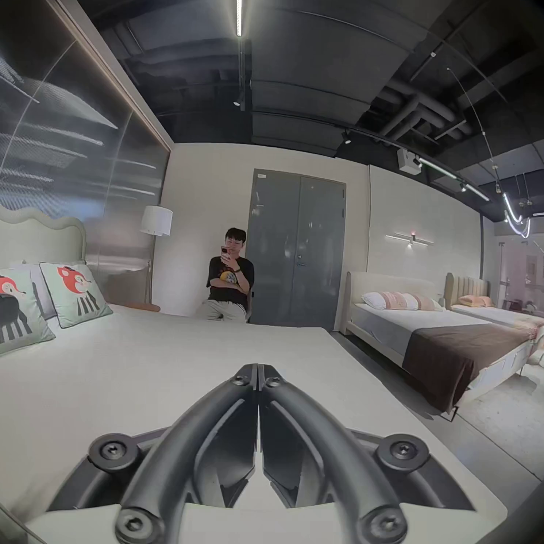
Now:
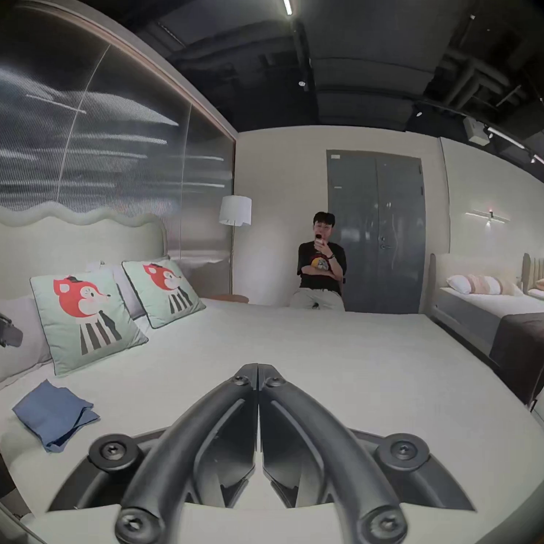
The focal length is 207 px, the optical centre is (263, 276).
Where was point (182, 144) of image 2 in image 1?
[116, 148]
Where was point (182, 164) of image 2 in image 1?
[112, 168]
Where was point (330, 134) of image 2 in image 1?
[260, 154]
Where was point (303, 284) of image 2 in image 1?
[211, 296]
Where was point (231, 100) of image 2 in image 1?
[176, 109]
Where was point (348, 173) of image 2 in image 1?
[272, 193]
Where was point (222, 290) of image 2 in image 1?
[138, 298]
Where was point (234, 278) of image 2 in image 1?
[153, 288]
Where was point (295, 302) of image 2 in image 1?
[200, 313]
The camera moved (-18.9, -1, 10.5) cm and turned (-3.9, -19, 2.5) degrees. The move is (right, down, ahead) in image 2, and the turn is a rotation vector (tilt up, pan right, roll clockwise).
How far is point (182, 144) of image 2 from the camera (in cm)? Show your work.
Match in image 1: (116, 148)
Lens distortion: too large to triangulate
Estimated depth ≈ 173.0 cm
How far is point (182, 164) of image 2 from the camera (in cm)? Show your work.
Match in image 1: (112, 168)
Lens distortion: too large to triangulate
Estimated depth ≈ 177.9 cm
